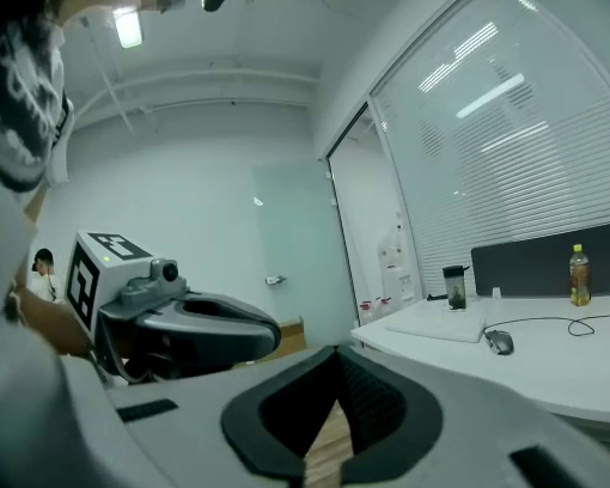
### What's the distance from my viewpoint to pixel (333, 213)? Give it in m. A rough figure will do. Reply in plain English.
I'd estimate 2.1 meters.

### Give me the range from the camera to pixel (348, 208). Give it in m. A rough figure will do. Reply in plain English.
The camera is 2.5 meters from pixel (348, 208).

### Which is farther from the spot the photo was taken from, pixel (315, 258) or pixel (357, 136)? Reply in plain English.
Pixel (357, 136), by depth.

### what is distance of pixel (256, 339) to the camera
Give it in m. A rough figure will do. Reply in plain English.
It's roughly 0.1 meters from the lens.

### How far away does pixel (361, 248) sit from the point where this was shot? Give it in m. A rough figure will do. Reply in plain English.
About 2.4 meters.

